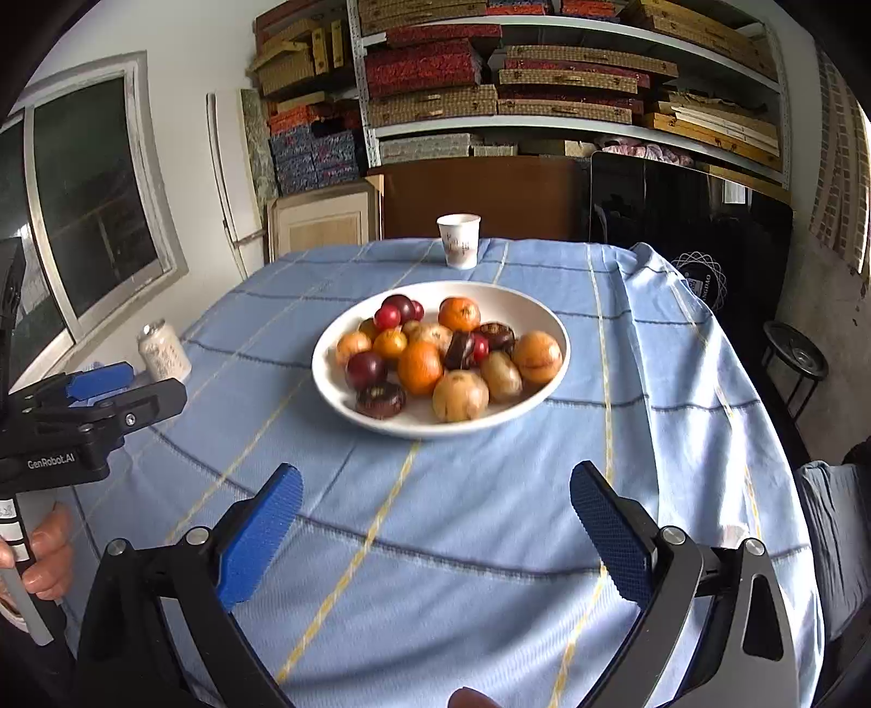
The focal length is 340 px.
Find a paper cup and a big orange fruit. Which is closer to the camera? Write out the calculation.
Paper cup: at (458, 230), depth ≈ 50.8 cm
Big orange fruit: at (418, 370), depth ≈ 27.9 cm
Depths: 27.9 < 50.8
Closer: big orange fruit
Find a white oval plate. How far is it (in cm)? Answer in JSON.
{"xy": [506, 305], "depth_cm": 39.5}
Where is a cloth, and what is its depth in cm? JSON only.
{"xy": [455, 556], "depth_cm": 19.5}
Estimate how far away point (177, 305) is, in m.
1.107
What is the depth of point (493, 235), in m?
1.279
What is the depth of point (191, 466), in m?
0.263
